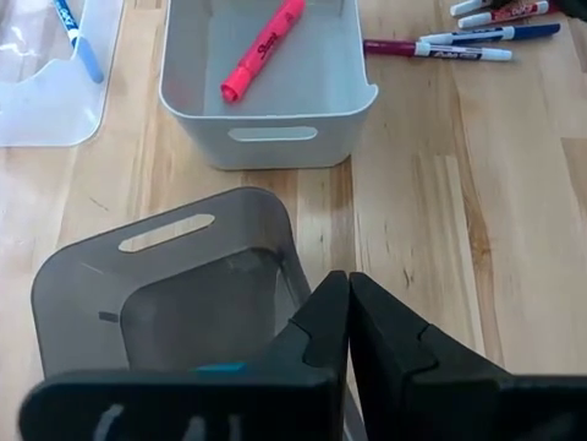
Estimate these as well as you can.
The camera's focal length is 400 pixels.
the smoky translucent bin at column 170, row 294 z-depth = 28.8 centimeters
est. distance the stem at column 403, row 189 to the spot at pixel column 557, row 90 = not found
